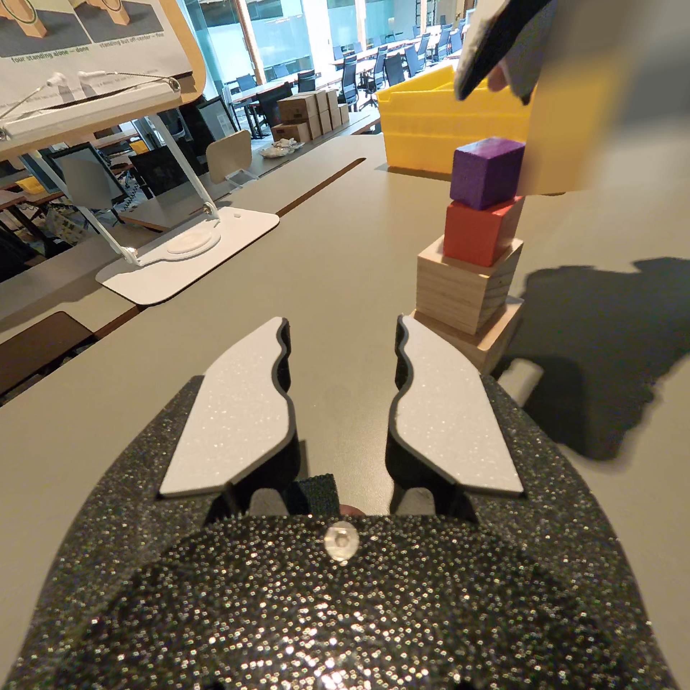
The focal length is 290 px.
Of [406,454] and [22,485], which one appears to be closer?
[406,454]

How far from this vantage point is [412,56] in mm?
4586

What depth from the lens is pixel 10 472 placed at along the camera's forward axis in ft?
0.676

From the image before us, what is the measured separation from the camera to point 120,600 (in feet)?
0.141

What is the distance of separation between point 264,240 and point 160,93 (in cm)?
19.8

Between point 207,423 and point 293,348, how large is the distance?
6.74 inches

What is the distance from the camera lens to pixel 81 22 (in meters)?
0.297

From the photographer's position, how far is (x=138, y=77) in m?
0.337

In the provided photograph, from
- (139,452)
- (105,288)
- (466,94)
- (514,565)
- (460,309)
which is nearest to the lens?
(514,565)

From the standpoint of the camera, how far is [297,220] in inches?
16.63

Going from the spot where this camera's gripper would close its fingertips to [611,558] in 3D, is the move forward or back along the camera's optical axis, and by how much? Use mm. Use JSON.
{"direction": "back", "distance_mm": 92}

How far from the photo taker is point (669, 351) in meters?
0.191

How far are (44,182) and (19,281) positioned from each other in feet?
5.106

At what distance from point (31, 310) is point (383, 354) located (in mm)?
447

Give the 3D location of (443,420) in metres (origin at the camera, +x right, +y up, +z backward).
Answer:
(0.027, -0.020, -0.078)

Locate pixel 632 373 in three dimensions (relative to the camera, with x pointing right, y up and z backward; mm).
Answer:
(184, -18, -185)

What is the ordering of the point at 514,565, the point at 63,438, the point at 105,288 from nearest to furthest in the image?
the point at 514,565, the point at 63,438, the point at 105,288

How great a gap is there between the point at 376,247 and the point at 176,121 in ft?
12.397

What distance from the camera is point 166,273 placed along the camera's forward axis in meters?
0.365

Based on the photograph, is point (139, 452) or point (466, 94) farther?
point (466, 94)

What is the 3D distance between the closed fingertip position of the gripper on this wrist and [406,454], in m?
0.084

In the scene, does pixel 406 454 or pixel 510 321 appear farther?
pixel 510 321

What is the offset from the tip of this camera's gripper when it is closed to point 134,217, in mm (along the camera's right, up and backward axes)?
(-1297, 773, -1640)

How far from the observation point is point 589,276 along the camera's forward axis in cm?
25.0

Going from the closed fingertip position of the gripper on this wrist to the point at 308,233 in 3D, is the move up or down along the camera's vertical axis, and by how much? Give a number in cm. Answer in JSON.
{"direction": "up", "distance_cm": 14.0}

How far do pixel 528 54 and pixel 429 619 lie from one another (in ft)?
0.681

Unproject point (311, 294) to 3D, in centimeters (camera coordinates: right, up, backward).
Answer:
(-3.4, 5.1, -29.4)
